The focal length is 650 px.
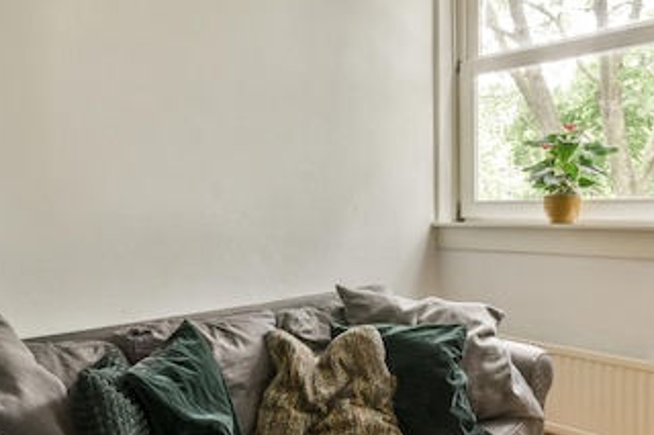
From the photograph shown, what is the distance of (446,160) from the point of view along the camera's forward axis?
3.42 metres

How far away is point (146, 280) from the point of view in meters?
2.08

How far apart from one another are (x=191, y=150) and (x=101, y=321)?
2.17 feet

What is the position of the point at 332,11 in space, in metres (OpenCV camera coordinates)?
(0.01, -0.87, 2.80)

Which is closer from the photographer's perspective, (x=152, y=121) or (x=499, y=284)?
(x=152, y=121)

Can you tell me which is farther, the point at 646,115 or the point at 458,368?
the point at 646,115

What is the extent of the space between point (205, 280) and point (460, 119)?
179 centimetres

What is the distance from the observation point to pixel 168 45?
2163 mm

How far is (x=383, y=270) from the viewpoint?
304 cm

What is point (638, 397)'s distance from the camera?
2.69 meters

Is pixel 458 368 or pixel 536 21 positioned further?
pixel 536 21

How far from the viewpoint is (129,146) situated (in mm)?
2041

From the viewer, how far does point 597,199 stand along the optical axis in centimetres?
302

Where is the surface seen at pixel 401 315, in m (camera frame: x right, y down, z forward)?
(0.25, 0.34, 2.25)

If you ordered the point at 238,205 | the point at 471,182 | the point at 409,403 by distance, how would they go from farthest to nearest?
the point at 471,182, the point at 238,205, the point at 409,403

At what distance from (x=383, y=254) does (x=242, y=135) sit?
3.21ft

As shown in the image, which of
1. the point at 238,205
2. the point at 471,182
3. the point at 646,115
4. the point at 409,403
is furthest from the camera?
the point at 471,182

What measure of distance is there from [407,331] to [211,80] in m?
1.10

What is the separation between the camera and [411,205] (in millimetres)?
3231

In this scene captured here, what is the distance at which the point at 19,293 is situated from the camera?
1756mm

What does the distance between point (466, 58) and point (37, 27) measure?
7.31 ft

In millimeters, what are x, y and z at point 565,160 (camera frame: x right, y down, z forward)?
(1014, -242, 2917)

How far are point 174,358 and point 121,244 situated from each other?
0.56 meters
